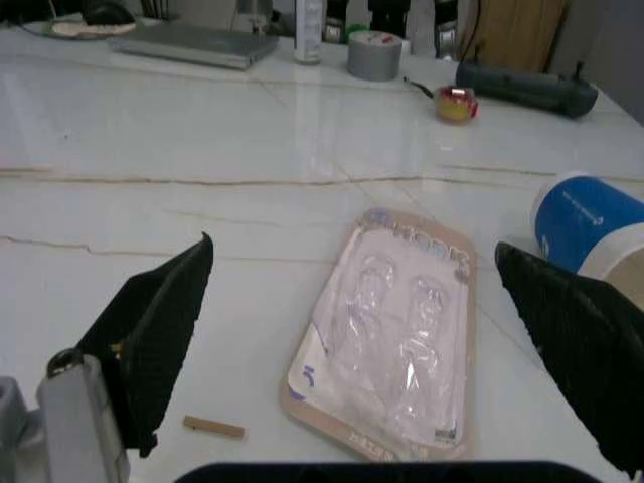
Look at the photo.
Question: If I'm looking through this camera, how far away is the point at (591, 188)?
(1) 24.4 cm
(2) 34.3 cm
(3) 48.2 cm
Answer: (1)

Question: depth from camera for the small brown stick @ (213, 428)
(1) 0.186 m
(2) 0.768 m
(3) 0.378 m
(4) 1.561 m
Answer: (1)

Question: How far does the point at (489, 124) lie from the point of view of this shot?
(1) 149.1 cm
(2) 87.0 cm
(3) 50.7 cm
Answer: (3)

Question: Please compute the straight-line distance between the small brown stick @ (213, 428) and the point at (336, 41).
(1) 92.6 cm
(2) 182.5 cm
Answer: (1)

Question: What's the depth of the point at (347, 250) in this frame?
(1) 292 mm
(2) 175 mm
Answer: (1)

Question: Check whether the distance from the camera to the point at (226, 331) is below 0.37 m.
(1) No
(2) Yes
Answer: (2)

